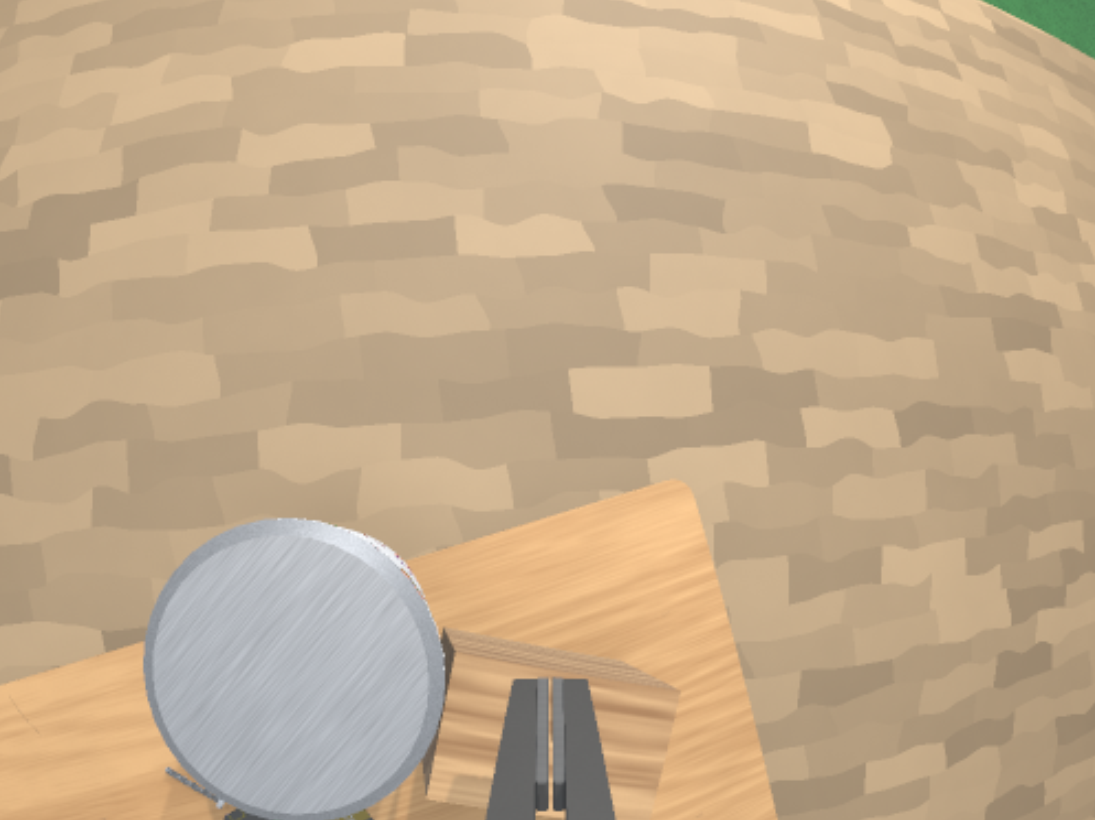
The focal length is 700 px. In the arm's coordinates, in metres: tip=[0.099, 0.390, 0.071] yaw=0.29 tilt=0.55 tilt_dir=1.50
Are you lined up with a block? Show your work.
Block: pixel (481, 710)
Where the gripper would land: (483, 625)
Error right in the picture ≈ -0.009 m
Error up in the picture ≈ -0.018 m
Picture right, in the arm's axes = (cos(yaw), sin(yaw)) = (cos(0.29), sin(0.29)) = (0.958, 0.286)
Picture up, in the arm's axes = (-sin(yaw), cos(yaw)) = (-0.286, 0.958)
Move = error right × picture right + error up × picture up = -0.009 × (0.958, 0.286) + (-0.018) × (-0.286, 0.958) = (-0.003, -0.020) m
New position = tip + move = (0.099, 0.390) + (-0.003, -0.020) = (0.096, 0.370) m
Distance to move = √((-0.003)² + (-0.020)²) = 0.02022 m
Lined up (within 0.02 m)? 0.02022 ≥ 0.02, so no
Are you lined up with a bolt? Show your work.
Bolt: pixel (194, 788)
Where the gripper would land: (483, 625)
Error right in the picture ≈ -0.118 m
Error up in the picture ≈ -0.065 m
Picture right, in the arm's axes = (cos(yaw), sin(yaw)) = (cos(0.29), sin(0.29)) = (0.958, 0.286)
Picture up, in the arm's axes = (-sin(yaw), cos(yaw)) = (-0.286, 0.958)
Move = error right × picture right + error up × picture up = -0.118 × (0.958, 0.286) + (-0.065) × (-0.286, 0.958) = (-0.094, -0.096) m
New position = tip + move = (0.099, 0.390) + (-0.094, -0.096) = (0.005, 0.294) m
Distance to move = √((-0.094)² + (-0.096)²) = 0.134 m
Lined up (within 0.02 m)? 0.134 ≥ 0.02, so no
